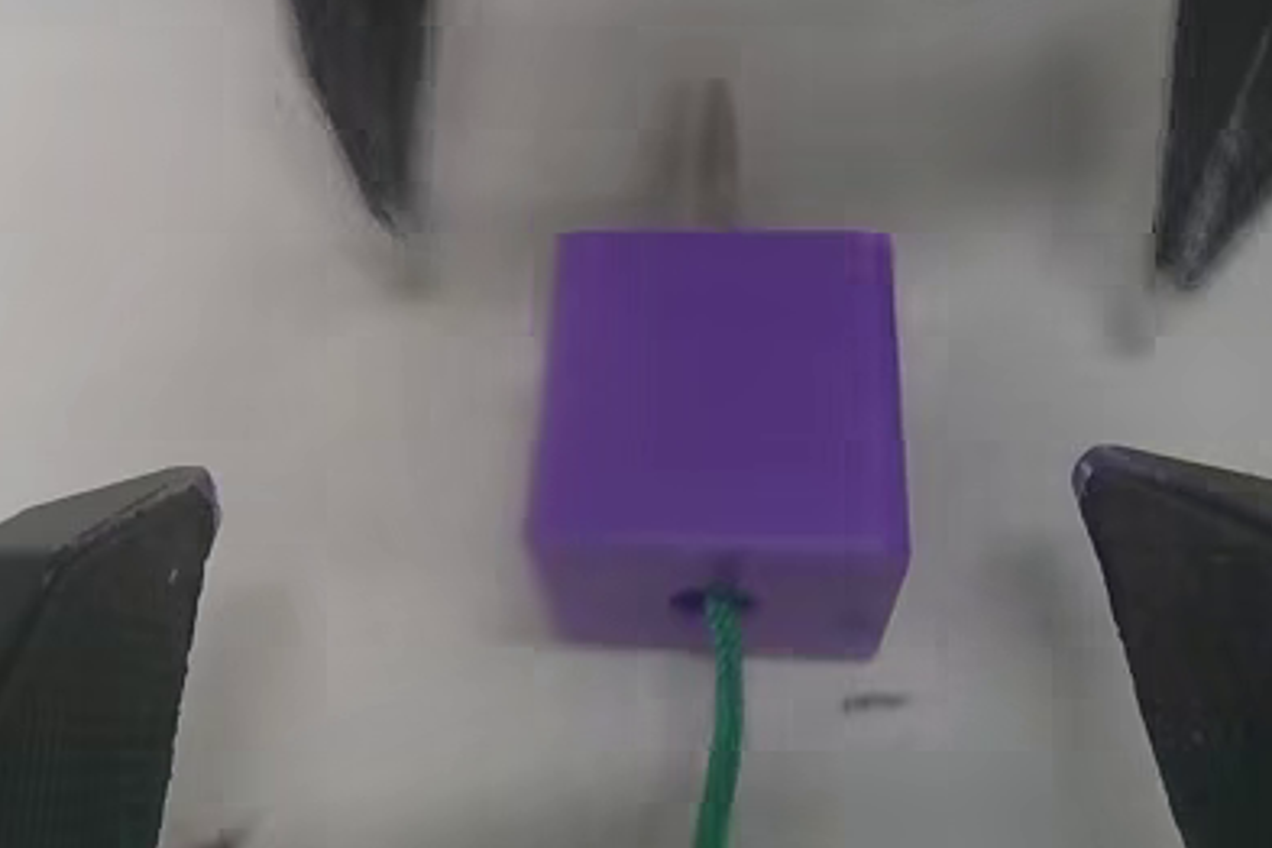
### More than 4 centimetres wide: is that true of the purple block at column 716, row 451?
no

